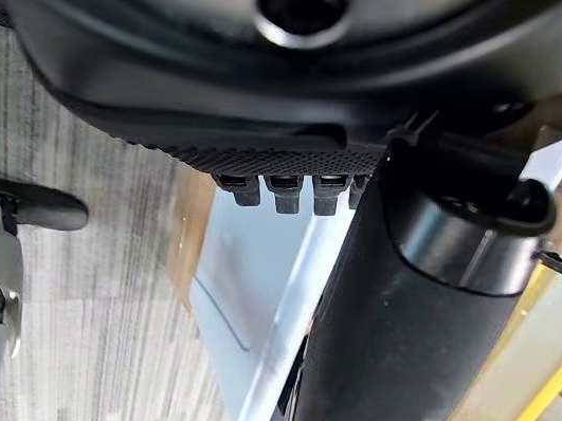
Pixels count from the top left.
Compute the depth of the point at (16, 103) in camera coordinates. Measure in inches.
About 19.8 in from the camera.
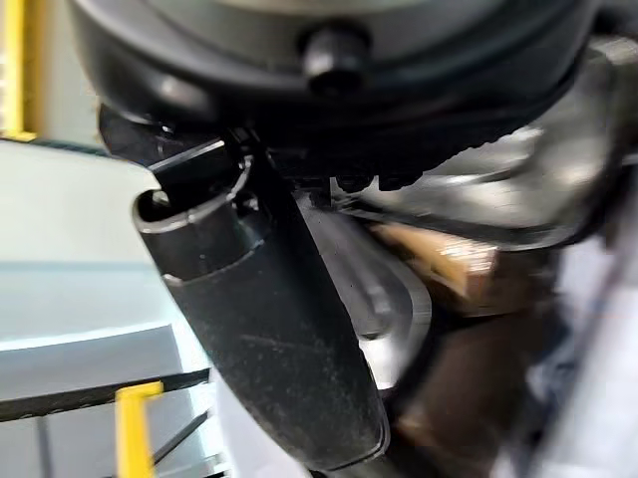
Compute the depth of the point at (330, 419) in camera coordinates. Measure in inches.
About 3.2 in from the camera.
